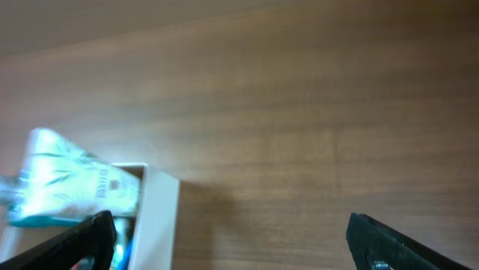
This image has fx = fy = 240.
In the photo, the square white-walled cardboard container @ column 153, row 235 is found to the left of the gripper.
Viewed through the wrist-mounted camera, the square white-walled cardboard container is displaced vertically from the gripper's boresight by 17 centimeters down.
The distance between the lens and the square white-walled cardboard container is 31 centimeters.
